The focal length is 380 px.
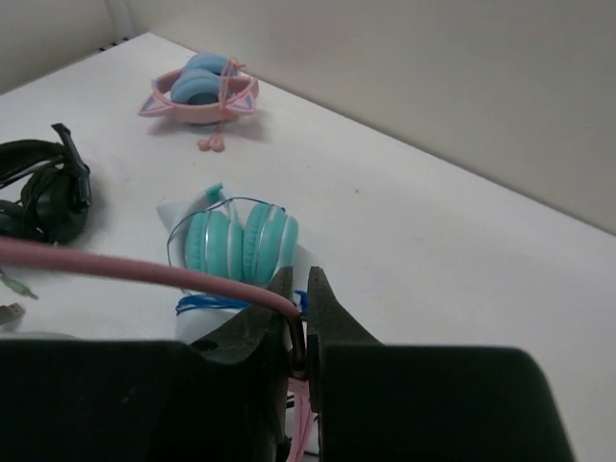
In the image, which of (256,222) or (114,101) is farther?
(114,101)

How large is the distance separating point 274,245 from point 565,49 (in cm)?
39.3

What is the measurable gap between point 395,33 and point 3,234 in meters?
0.521

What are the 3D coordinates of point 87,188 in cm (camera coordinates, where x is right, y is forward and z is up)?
(-26.8, 43.7, 4.7)

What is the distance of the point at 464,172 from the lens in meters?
0.585

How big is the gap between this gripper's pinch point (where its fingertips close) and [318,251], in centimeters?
31.9

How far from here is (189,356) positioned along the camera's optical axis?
3.8 centimetres

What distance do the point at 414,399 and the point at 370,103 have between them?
62.7 cm

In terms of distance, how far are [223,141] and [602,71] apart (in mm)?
491

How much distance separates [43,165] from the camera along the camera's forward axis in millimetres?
430

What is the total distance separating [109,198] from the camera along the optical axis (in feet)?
1.607

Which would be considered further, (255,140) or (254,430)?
(255,140)

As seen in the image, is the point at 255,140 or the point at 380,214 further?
the point at 255,140

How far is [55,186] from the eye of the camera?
411mm

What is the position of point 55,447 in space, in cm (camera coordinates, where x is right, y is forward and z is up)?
(-2.0, 2.9, -1.7)

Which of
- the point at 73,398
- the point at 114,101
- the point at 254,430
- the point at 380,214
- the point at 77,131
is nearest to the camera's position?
the point at 73,398

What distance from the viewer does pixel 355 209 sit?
1.699 ft

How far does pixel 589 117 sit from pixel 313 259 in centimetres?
37.8

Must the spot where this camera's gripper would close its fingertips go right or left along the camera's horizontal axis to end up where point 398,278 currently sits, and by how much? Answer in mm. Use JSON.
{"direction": "right", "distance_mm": 105}

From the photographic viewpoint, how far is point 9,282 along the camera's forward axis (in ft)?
1.310

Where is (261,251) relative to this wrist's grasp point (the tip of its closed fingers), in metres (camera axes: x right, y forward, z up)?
(-0.050, 0.232, -0.005)

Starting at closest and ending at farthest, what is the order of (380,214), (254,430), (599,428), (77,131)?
(254,430) → (599,428) → (380,214) → (77,131)

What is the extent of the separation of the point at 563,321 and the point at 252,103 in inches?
19.61

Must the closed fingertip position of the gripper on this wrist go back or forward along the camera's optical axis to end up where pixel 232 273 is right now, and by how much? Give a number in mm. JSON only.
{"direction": "forward", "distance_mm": 232}

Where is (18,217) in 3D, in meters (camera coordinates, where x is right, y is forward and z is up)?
(-0.300, 0.377, 0.011)

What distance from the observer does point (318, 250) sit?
0.469 m

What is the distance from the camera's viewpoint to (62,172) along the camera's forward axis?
0.427 meters
